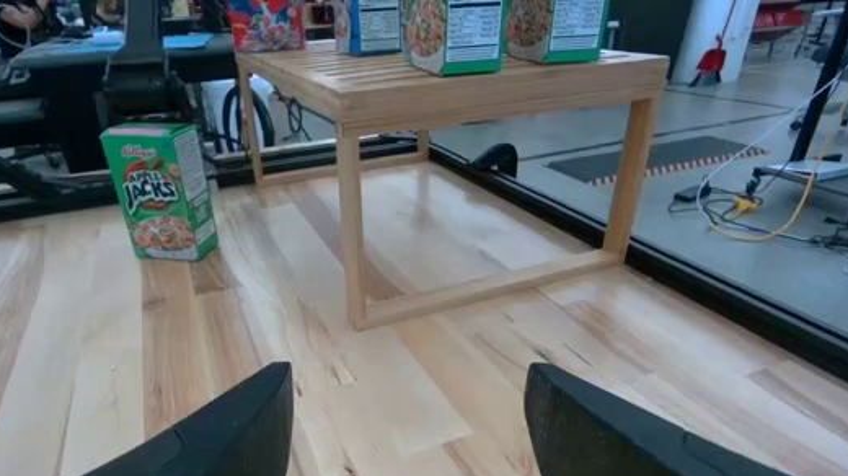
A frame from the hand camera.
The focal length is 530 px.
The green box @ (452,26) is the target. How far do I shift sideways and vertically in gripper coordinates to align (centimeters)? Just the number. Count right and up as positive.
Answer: (4.4, 10.0)
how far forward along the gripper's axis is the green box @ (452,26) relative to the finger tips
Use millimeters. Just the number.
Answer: 266
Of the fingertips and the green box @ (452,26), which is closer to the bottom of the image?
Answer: the fingertips
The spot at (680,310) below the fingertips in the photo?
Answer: no
